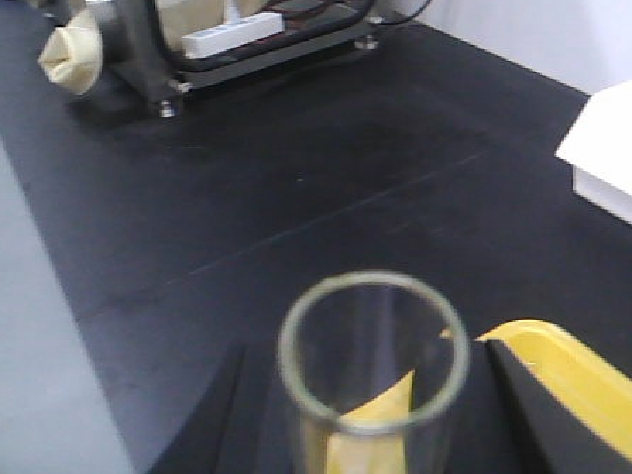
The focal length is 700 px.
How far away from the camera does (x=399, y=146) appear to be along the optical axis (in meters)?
0.921

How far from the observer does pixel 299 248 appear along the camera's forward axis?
29.90 inches

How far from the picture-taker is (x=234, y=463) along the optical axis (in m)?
0.088

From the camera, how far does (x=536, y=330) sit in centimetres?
58.1

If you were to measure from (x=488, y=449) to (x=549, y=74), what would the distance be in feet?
3.429

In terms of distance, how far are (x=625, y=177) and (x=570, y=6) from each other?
14.73 inches

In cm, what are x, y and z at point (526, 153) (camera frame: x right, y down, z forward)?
(26.9, -10.7, 87.5)

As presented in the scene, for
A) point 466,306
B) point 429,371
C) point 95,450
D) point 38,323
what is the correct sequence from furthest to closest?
1. point 38,323
2. point 95,450
3. point 466,306
4. point 429,371

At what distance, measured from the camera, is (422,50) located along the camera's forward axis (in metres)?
1.180

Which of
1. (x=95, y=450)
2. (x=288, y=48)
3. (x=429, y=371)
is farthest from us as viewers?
(x=95, y=450)

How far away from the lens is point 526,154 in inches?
34.33

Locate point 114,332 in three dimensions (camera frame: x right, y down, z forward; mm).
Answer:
(-191, 90, 688)

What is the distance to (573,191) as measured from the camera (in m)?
0.797

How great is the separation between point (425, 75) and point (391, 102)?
104 millimetres

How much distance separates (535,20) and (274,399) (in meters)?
1.050

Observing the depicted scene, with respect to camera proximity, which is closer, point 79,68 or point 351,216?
point 351,216

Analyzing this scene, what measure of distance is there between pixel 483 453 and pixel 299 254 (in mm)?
663

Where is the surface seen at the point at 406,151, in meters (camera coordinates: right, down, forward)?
(0.119, -0.113, 0.909)

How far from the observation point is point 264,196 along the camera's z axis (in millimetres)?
852

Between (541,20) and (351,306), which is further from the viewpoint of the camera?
(541,20)

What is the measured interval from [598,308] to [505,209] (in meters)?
0.177

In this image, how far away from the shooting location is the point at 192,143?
985 mm

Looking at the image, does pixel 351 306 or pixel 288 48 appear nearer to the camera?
pixel 351 306
